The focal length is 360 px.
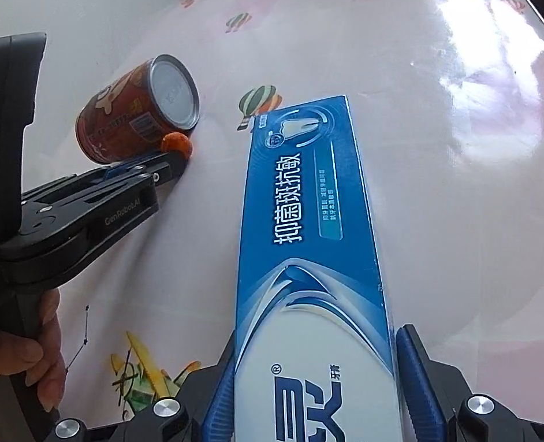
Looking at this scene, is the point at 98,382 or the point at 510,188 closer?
the point at 510,188

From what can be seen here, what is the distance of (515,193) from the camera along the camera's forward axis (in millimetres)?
124

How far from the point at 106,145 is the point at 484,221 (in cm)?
24.8

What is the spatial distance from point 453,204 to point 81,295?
0.236 m

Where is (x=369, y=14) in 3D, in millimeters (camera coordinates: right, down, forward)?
(77, -183, 264)

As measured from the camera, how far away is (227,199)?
0.658ft

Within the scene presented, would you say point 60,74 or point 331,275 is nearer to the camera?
point 331,275

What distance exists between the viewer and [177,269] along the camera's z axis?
0.188m

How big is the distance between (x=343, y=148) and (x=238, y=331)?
0.260ft

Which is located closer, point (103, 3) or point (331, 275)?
point (331, 275)

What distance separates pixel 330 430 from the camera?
77 millimetres

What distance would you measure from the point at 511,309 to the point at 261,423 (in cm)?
9.3

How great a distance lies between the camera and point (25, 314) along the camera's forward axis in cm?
13.1

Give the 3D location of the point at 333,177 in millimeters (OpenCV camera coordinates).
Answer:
(22, -16, 128)

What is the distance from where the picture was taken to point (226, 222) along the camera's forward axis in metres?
0.190

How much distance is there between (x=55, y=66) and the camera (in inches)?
17.36

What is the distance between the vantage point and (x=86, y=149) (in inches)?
9.90

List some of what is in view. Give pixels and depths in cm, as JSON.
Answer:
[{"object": "toothpaste box", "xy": [312, 278], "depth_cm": 10.7}]
